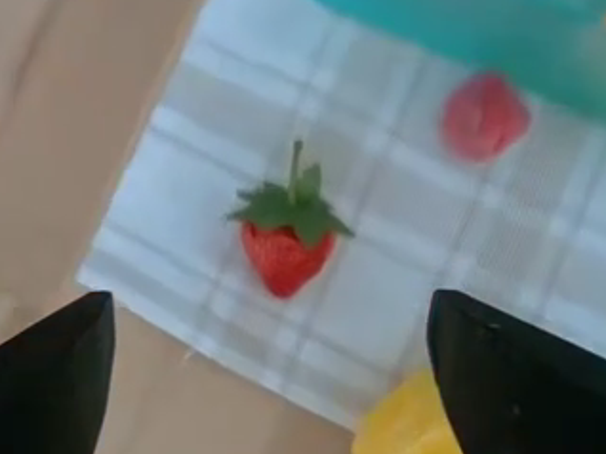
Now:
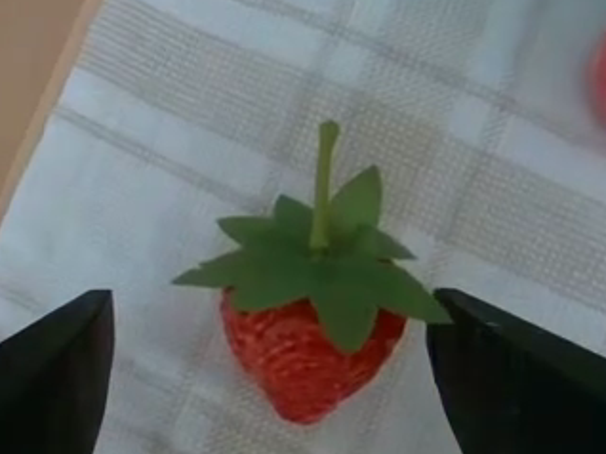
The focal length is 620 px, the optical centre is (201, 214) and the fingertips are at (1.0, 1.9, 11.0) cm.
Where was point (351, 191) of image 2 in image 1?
[307, 175]
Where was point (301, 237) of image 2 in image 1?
[281, 199]
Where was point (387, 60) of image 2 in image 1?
[333, 106]
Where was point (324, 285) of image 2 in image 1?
[297, 219]
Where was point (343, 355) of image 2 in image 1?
[306, 258]
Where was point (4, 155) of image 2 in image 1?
[117, 149]
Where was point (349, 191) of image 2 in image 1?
[306, 175]
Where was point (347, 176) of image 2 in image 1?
[306, 167]
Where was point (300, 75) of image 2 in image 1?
[285, 112]
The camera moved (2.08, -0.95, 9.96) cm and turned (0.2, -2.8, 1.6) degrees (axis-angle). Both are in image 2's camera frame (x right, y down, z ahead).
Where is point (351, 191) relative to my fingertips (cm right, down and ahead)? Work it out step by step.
In image 1: (307, 175)
Lens distortion: small
Without the rotation = (307, 175) rotated by (-0.2, 2.8, -1.6) degrees = (337, 173)
Shift in y = 173 - 191 = -18 px
Pixels from centre = 173 - 214 = -41 px
Depth = (focal length * move down - pixels from centre * move ahead) / shift = (620 * (-0.95) - (-41) * 9.96) / (-18) = (-589 - (-408.36)) / (-18) = -180.64 / (-18) = 10.0 cm
Right of the camera = (x - centre x) * depth / focal length = (351 - 201) * 10.0 / 620 = 2.4 cm
Down from the camera = (y - centre y) * depth / focal length = (191 - 214) * 10.0 / 620 = -0.4 cm
Offset = (right, down, depth) - fingertips = (2.4, -0.4, 10.0) - (1.0, 1.9, 11.0) = (1.4, -2.3, -1.0) cm
Between the fingers? no
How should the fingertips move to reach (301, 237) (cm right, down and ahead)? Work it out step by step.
In image 1: (281, 199)
Lens distortion: small
Without the rotation = (281, 199) rotated by (-0.2, 2.8, -1.6) degrees = (312, 198)
Shift in y = 198 - 237 = -39 px
Pixels from centre = 198 - 214 = -16 px
Depth = (focal length * move down - pixels from centre * move ahead) / shift = (620 * (-0.95) - (-16) * 9.96) / (-39) = (-589 - (-159.36)) / (-39) = -429.64 / (-39) = 11.0 cm
Right of the camera = (x - centre x) * depth / focal length = (301 - 201) * 11.0 / 620 = 1.8 cm
Down from the camera = (y - centre y) * depth / focal length = (237 - 214) * 11.0 / 620 = 0.4 cm
Offset = (right, down, depth) - fingertips = (1.8, 0.4, 11.0) - (1.0, 1.9, 11.0) = (0.8, -1.5, 0.0) cm
Between the fingers? maybe
